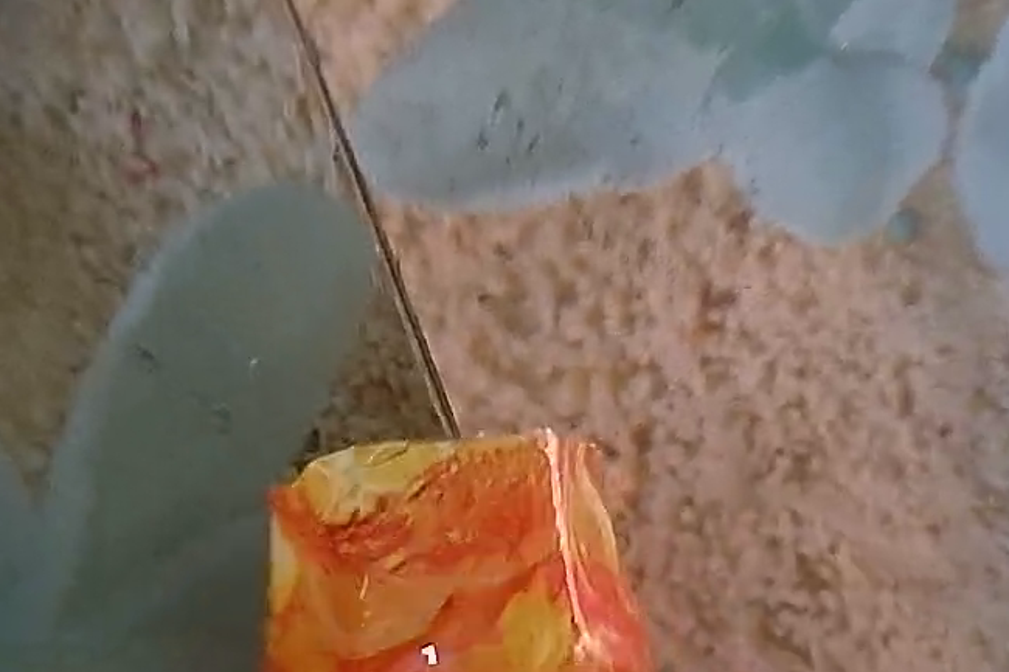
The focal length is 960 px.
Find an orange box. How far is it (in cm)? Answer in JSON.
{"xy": [460, 658], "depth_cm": 13.4}
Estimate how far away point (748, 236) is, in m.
0.204
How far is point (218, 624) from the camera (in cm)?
19.3
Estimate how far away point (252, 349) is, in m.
0.194
